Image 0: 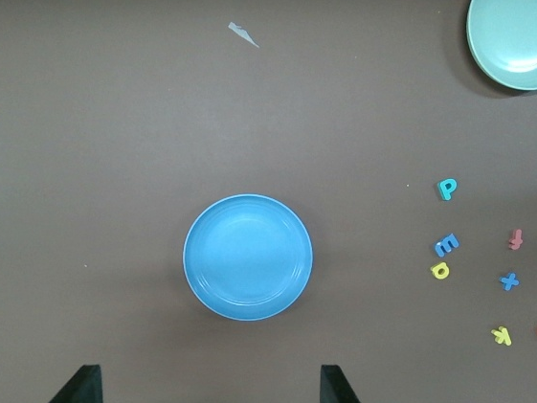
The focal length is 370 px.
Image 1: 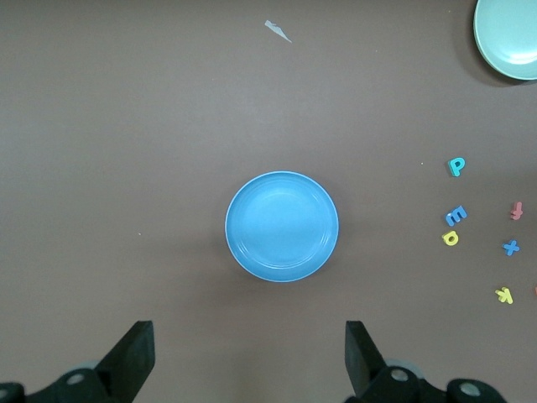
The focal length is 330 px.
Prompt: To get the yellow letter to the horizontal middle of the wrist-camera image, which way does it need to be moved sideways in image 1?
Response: left

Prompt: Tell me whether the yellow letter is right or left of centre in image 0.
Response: right

